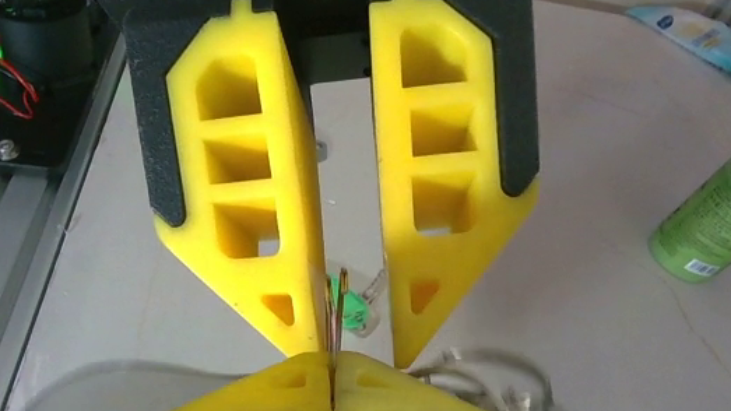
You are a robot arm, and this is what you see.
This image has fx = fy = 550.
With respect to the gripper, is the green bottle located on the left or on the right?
right

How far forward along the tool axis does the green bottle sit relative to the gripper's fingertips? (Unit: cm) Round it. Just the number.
24

